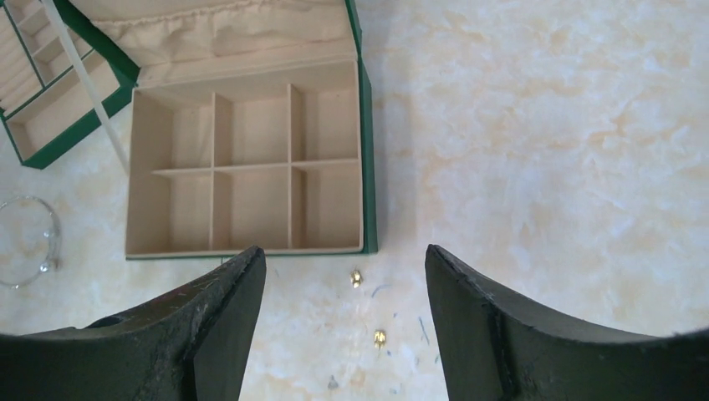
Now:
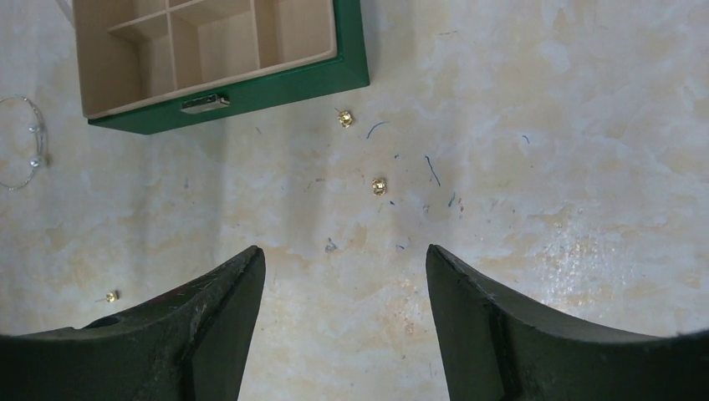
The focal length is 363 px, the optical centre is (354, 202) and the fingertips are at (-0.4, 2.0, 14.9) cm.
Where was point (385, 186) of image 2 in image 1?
[384, 338]
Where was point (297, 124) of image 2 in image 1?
[313, 274]
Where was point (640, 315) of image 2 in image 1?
out of view
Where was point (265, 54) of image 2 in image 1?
[295, 229]
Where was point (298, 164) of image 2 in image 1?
[310, 309]
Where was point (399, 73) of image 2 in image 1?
[402, 247]
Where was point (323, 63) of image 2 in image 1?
[352, 253]
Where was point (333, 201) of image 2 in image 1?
[338, 345]
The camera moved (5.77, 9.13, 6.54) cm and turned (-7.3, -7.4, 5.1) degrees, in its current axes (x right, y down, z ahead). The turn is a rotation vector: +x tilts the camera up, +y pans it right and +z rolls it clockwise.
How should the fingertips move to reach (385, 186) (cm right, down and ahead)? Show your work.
In image 1: (384, 338)
Lens distortion: small
With the camera's turn undone = (384, 338) rotated by (7.3, 7.4, -5.1) degrees = (440, 284)
Parallax in y = 284 - 186 = 98 px
Pixels from centre = 284 - 202 = 82 px
Depth = (focal length * move down - pixels from centre * move ahead) / parallax = (363 * 9.13 - 82 * 6.54) / 98 = (3314.19 - 536.28) / 98 = 2777.91 / 98 = 28.3 cm
Right of the camera = (x - centre x) * depth / focal length = (385 - 354) * 28.3 / 363 = 2.4 cm
Down from the camera = (y - centre y) * depth / focal length = (186 - 202) * 28.3 / 363 = -1.2 cm
Offset = (right, down, depth) - fingertips = (2.4, -1.2, 28.3) - (-0.4, 2.0, 14.9) = (2.8, -3.2, 13.4) cm
Would closing now pinch that exact spot? no
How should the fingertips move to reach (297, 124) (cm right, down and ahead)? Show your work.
In image 1: (313, 274)
Lens distortion: small
With the camera's turn undone = (313, 274) rotated by (7.3, 7.4, -5.1) degrees = (365, 228)
Parallax in y = 228 - 124 = 104 px
Pixels from centre = 228 - 202 = 26 px
Depth = (focal length * move down - pixels from centre * move ahead) / parallax = (363 * 9.13 - 26 * 6.54) / 104 = (3314.19 - 170.04) / 104 = 3144.15 / 104 = 30.2 cm
Right of the camera = (x - centre x) * depth / focal length = (297 - 354) * 30.2 / 363 = -4.7 cm
Down from the camera = (y - centre y) * depth / focal length = (124 - 202) * 30.2 / 363 = -6.5 cm
Offset = (right, down, depth) - fingertips = (-4.7, -6.5, 30.2) - (-0.4, 2.0, 14.9) = (-4.3, -8.5, 15.3) cm
Would closing now pinch that exact spot? no
